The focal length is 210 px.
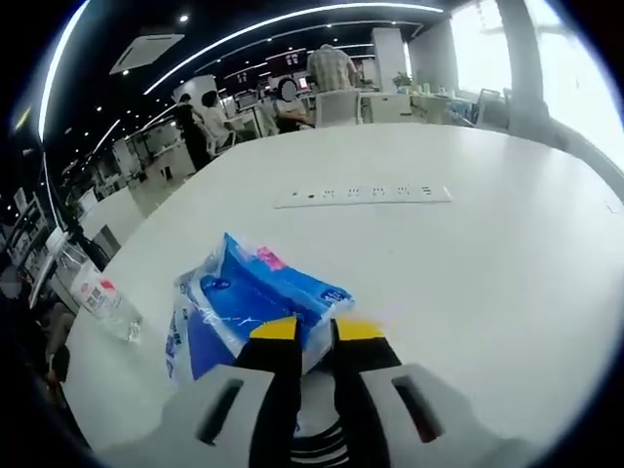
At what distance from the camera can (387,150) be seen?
1.539 ft

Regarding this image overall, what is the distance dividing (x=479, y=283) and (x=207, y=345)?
0.28 meters

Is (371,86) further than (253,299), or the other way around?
(371,86)

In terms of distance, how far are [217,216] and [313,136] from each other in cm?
47.9

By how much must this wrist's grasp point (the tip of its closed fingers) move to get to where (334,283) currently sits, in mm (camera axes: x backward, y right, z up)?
(-80, 9, 0)

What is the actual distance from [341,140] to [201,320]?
593 millimetres

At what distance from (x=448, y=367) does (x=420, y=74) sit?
19.633 ft

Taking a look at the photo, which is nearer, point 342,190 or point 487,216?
point 487,216

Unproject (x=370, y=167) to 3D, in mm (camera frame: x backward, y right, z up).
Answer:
(-406, 117, 131)

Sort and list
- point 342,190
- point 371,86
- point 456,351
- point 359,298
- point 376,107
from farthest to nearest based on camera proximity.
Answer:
point 371,86
point 376,107
point 342,190
point 359,298
point 456,351

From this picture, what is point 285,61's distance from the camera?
7.136 feet

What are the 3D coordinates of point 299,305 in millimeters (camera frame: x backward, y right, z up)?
(-126, -10, -49)

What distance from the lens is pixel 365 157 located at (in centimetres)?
45.5

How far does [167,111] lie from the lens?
3634mm

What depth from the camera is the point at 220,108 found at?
2.21 meters

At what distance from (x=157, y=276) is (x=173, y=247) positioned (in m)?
0.07

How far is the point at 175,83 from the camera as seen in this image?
3.52m

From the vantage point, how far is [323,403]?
0.11 meters

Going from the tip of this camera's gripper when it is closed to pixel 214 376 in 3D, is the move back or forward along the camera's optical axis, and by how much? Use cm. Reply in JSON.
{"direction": "back", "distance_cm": 7.5}

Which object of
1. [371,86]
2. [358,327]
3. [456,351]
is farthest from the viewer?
[371,86]

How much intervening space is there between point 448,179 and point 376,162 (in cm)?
16.3

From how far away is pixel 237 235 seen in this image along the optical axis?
0.31 m

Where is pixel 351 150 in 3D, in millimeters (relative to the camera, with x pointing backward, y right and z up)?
(-506, 96, 207)

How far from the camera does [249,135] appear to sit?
9.469ft

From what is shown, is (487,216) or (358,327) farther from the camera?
(487,216)

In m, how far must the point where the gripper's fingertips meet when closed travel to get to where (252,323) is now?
0.06

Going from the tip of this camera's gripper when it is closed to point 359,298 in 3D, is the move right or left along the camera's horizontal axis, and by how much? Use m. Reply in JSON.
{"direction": "right", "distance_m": 0.031}
